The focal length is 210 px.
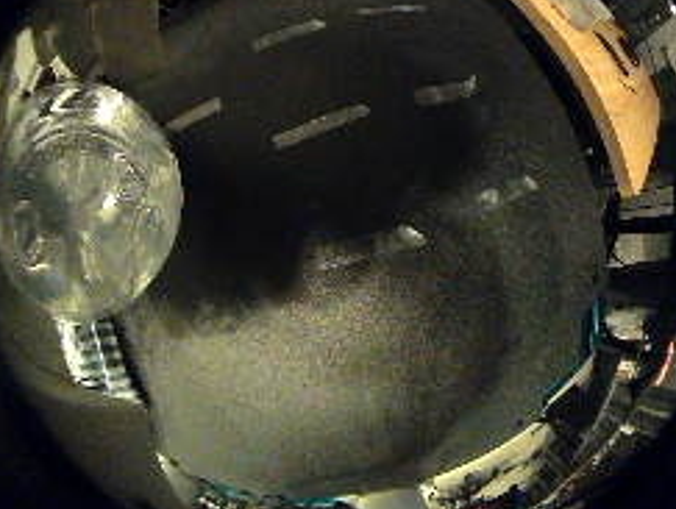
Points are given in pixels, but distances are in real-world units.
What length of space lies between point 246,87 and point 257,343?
141mm

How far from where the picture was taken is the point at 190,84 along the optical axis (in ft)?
0.297

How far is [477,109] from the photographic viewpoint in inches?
3.22

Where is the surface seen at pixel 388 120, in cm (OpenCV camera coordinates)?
(2.5, -6.5, 8.8)

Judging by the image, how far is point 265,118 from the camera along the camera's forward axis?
0.091 m

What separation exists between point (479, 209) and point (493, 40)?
0.133 metres

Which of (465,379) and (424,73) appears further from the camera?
(465,379)

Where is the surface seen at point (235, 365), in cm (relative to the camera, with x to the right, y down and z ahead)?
(-5.8, 6.6, 10.9)

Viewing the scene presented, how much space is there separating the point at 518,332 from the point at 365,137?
0.142 m

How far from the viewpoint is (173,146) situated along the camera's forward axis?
0.096 meters

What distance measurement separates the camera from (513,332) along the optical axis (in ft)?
0.317

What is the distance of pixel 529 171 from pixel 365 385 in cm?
15.0

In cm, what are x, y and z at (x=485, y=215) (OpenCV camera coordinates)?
(7.5, -1.6, 9.0)

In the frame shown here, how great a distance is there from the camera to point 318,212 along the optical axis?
3.77 inches

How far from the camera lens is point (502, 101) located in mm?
79

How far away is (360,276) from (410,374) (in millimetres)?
61

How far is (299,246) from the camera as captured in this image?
9.8 cm

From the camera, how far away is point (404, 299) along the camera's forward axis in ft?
0.323

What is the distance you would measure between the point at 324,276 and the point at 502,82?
0.523ft
